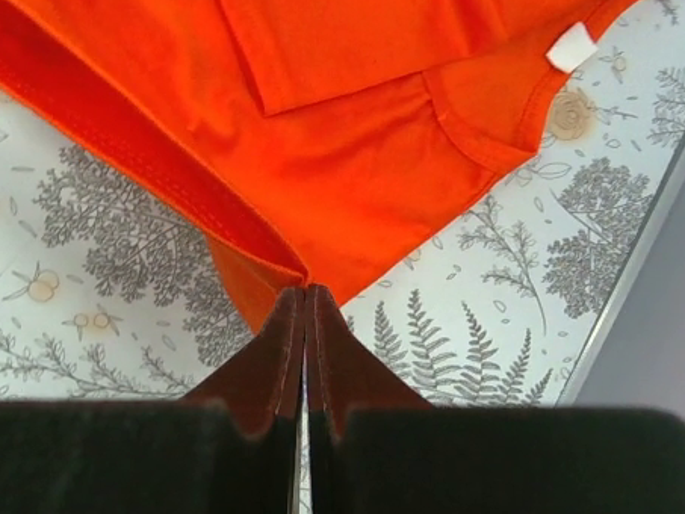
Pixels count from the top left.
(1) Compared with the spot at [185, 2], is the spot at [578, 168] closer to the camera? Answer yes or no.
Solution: No.
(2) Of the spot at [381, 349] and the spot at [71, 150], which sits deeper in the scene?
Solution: The spot at [381, 349].
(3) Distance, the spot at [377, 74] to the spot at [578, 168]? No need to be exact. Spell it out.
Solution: Thirteen centimetres.
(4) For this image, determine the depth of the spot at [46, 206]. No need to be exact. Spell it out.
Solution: Twenty-six centimetres.
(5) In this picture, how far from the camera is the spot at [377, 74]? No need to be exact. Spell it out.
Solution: Twenty-eight centimetres.
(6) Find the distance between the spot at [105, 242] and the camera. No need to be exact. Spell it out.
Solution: Twenty-seven centimetres.
